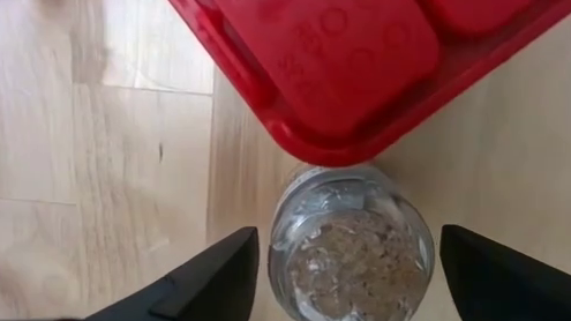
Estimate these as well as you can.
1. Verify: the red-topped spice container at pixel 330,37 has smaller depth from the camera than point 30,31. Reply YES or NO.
YES
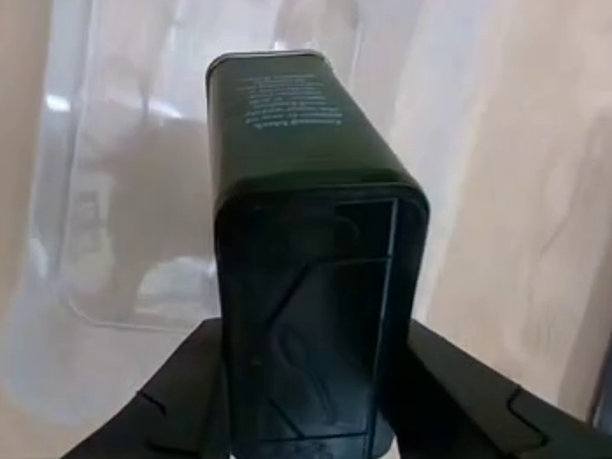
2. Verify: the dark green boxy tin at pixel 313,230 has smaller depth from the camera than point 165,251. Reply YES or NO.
YES
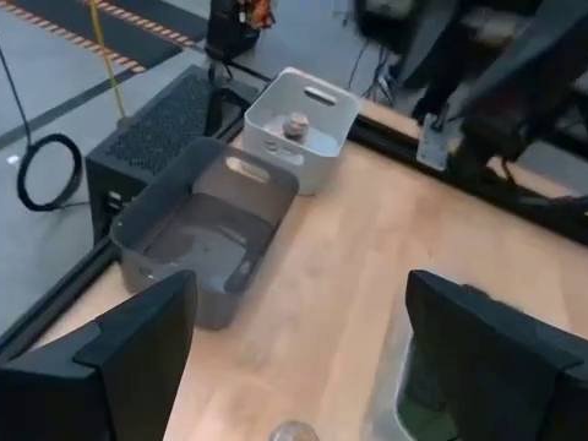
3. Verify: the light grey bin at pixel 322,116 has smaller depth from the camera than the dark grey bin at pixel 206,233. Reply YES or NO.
NO
